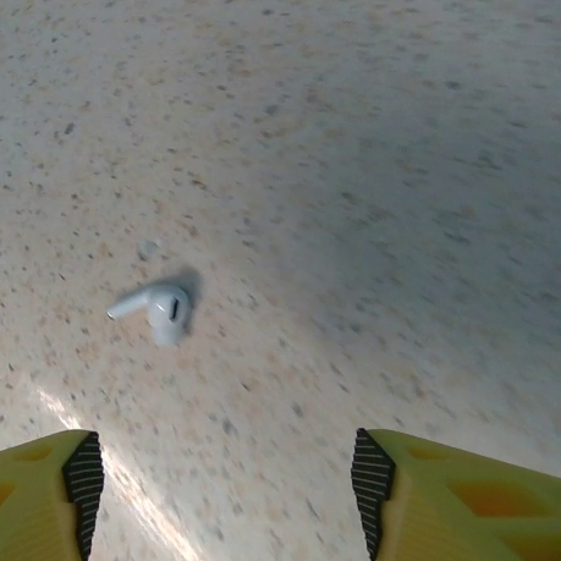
Q: How far across, left or right, is the white stemmed earbud near x=166, y=302 from the jaws (millimetres)?
A: left: 20 millimetres
Q: Estimate the camera's range to the white stemmed earbud near x=166, y=302. Answer in millimetres.
A: 169 millimetres
